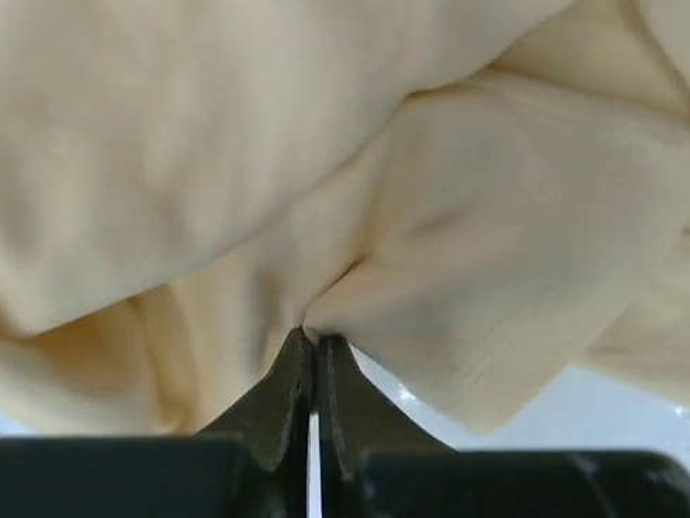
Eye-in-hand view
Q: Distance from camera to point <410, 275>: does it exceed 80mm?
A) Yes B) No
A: A
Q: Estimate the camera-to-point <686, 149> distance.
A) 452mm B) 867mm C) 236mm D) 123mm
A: D
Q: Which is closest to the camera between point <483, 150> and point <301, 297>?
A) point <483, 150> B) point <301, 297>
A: A
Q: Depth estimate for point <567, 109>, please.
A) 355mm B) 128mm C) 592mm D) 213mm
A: B
